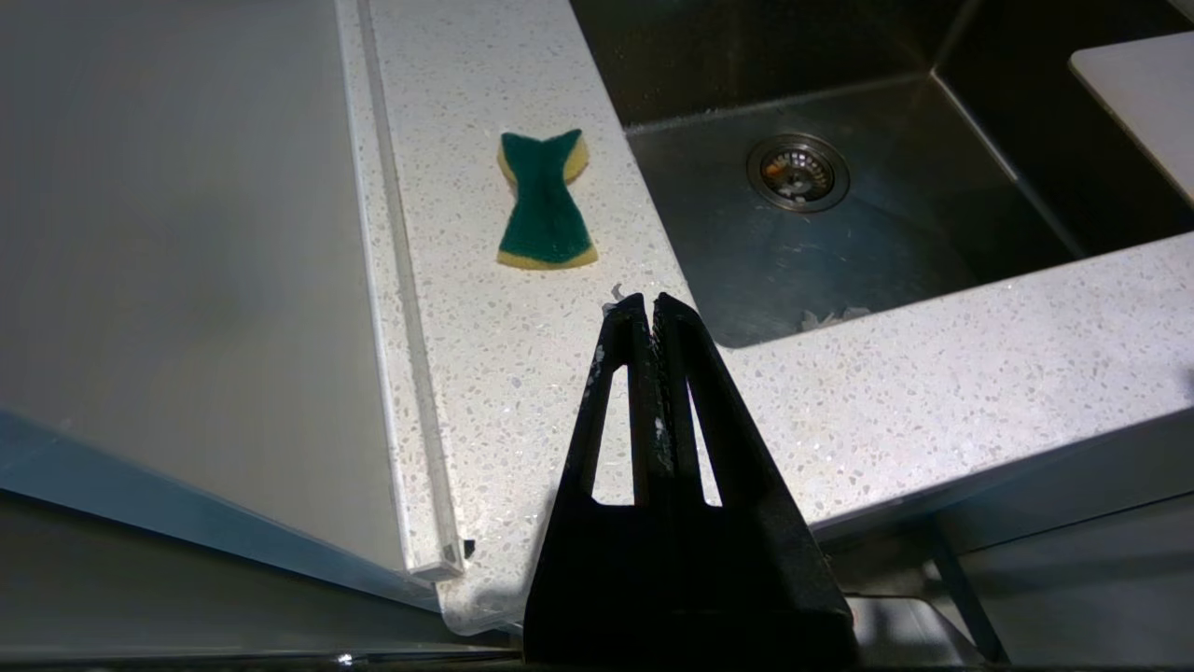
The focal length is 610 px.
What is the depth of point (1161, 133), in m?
0.432
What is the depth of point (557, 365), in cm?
32.0
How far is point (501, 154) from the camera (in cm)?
38.4
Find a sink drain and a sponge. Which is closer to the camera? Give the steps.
Sink drain: pixel (798, 174), depth ≈ 64.8 cm
Sponge: pixel (545, 241), depth ≈ 35.3 cm
Comparison: 35.3 < 64.8
Answer: sponge
